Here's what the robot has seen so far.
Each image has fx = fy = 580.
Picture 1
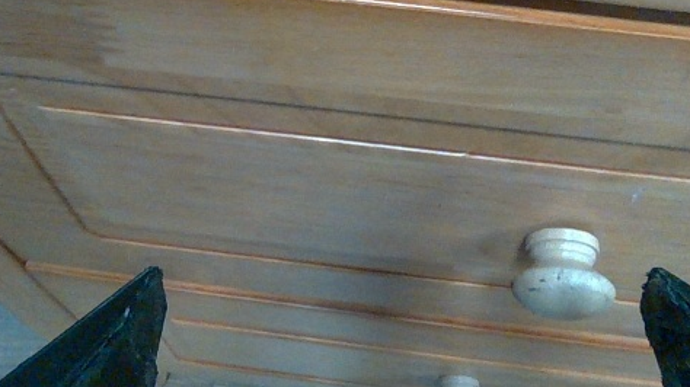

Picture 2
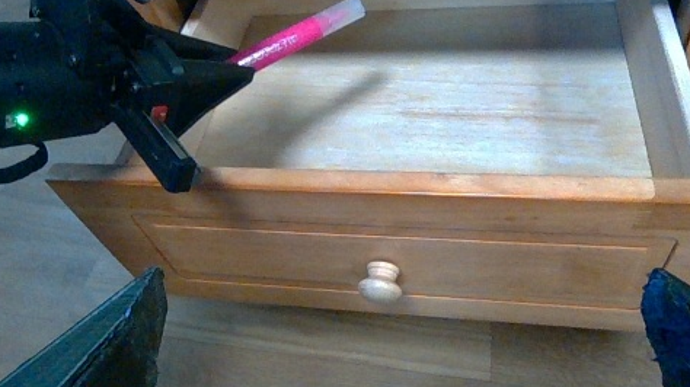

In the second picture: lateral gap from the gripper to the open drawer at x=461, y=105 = 8.0 centimetres right
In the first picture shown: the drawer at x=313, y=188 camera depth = 14.8 centimetres
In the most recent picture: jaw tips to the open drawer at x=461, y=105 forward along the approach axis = 32.7 centimetres
